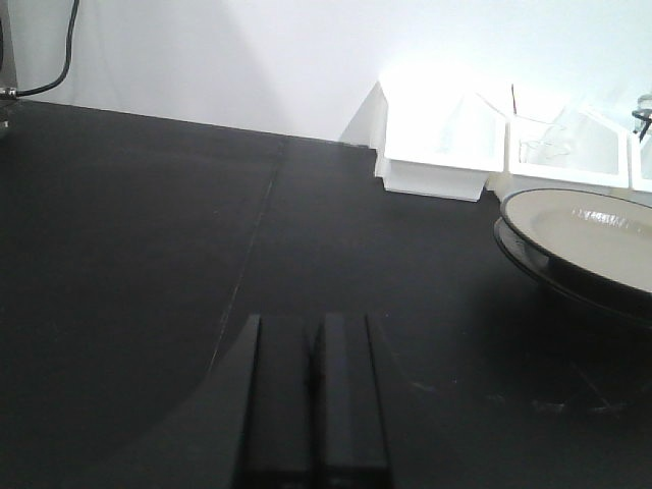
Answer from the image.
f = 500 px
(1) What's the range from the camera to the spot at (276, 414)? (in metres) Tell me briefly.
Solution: The z-distance from the camera to the spot at (276, 414) is 0.085 metres.
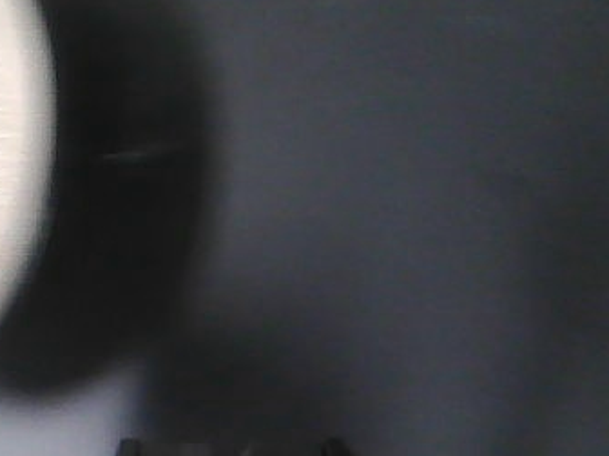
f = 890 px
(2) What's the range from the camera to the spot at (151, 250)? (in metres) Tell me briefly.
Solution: The z-distance from the camera to the spot at (151, 250) is 0.352 metres.
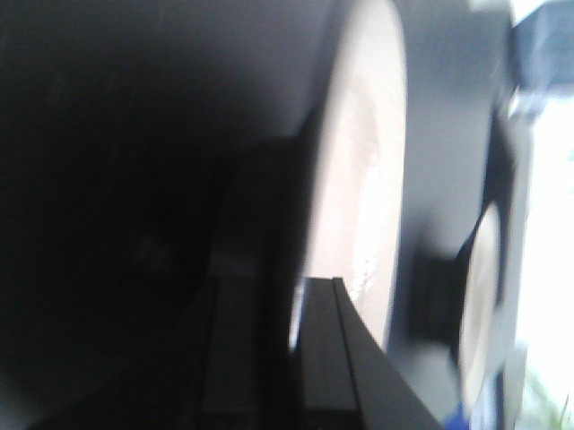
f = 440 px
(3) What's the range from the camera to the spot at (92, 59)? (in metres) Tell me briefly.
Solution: The z-distance from the camera to the spot at (92, 59) is 0.150 metres.
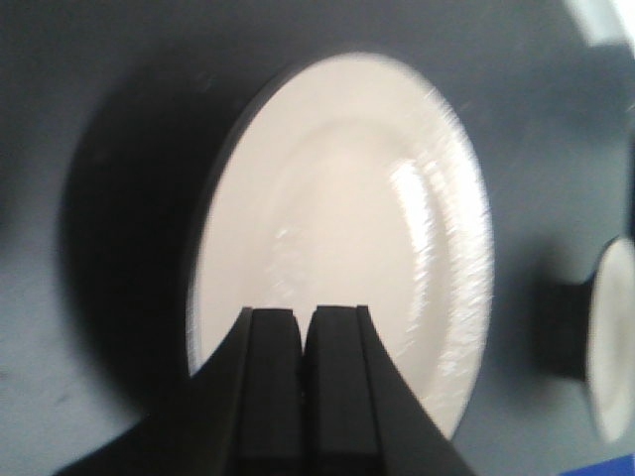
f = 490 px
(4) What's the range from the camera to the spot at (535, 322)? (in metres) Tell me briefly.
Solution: The z-distance from the camera to the spot at (535, 322) is 0.493 metres.
